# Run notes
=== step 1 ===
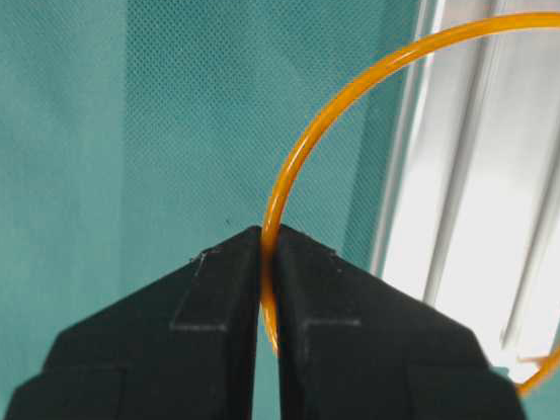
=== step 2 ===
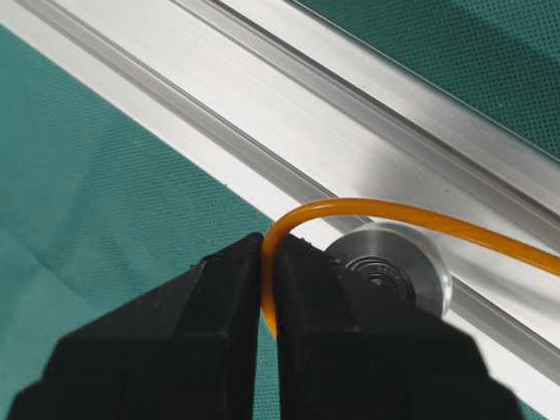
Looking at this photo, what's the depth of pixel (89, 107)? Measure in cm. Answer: 27.7 centimeters
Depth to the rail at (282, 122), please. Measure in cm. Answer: 21.2 centimeters
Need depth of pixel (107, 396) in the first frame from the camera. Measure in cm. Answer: 7.0 centimeters
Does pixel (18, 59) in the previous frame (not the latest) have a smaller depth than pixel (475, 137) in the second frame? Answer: no
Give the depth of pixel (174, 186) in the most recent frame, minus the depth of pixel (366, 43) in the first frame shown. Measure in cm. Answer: 4.6 centimeters
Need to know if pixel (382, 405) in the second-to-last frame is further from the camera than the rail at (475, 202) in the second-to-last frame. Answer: no
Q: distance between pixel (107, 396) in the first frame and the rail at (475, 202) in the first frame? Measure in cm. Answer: 16.2 centimeters
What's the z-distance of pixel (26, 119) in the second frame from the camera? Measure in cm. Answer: 29.4 centimeters
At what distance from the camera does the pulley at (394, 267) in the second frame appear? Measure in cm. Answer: 15.7 centimeters
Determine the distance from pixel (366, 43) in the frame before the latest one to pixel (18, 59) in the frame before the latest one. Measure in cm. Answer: 11.7 centimeters
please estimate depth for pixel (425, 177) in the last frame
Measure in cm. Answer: 19.6 centimeters
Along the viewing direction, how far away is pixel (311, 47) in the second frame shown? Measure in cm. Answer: 20.8 centimeters
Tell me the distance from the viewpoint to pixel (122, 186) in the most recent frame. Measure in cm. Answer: 27.6 centimeters
